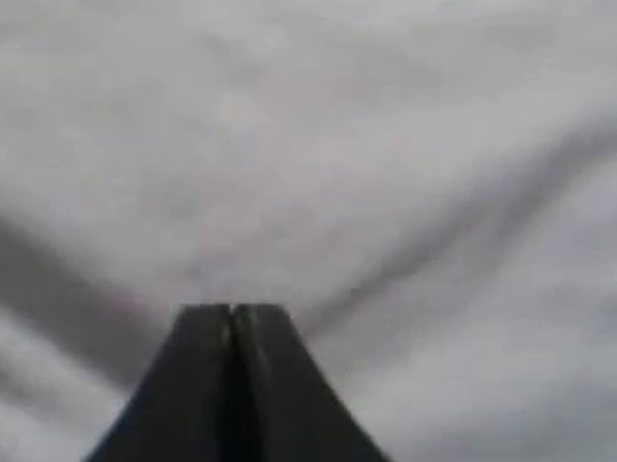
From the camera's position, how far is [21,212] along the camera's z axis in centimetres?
18.3

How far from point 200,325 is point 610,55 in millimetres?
136

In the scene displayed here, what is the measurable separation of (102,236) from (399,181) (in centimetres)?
6.2

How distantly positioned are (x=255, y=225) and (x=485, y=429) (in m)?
0.06

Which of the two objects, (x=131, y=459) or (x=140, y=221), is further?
(x=140, y=221)

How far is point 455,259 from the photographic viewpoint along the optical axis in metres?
0.19

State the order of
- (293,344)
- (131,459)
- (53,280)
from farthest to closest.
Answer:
(53,280) > (293,344) > (131,459)

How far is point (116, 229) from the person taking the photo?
0.608ft

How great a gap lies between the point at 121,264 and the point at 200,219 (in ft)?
0.06

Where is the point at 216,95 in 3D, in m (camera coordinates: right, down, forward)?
(-0.020, -0.029, 0.197)

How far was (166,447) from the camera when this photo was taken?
84mm

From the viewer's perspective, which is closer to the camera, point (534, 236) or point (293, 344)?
point (293, 344)

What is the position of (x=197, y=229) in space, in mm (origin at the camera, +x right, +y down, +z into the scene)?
(-23, 0, 188)

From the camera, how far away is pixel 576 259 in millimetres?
196

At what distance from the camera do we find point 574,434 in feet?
0.60

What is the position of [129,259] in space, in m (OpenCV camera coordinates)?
(-0.036, 0.006, 0.184)

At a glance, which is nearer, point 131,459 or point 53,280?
point 131,459

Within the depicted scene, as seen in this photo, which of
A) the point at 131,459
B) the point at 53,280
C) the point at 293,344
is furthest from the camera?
the point at 53,280

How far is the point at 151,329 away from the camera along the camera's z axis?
0.596ft

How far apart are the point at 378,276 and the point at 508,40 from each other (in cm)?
6.2

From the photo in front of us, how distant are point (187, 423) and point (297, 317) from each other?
0.321ft

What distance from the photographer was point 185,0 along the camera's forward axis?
0.666ft

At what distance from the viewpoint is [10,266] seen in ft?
0.59
